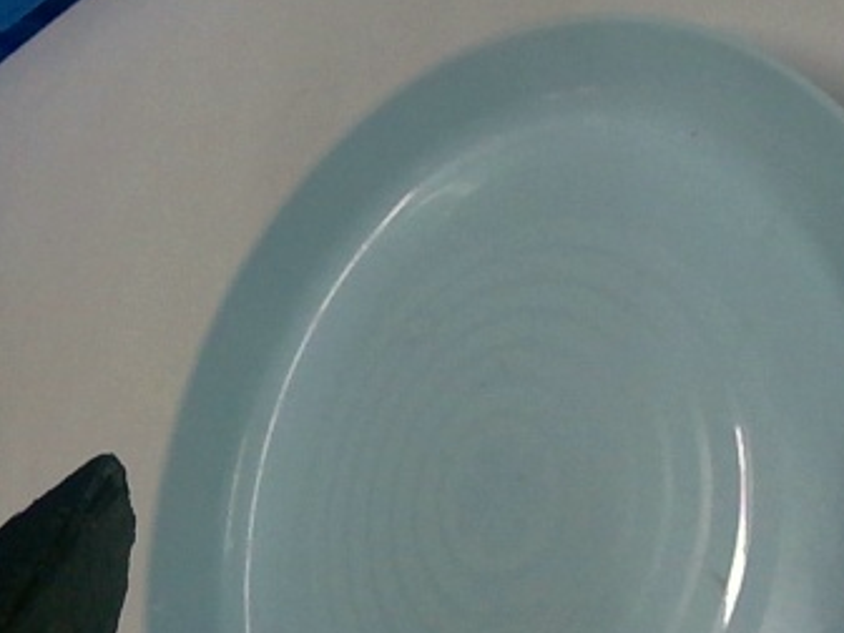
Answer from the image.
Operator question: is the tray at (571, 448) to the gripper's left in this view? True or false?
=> False.
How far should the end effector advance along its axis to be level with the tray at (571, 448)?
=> 2.8 inches.
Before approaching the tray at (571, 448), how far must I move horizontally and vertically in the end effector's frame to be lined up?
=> Right by 0.4 inches; down by 2.1 inches.
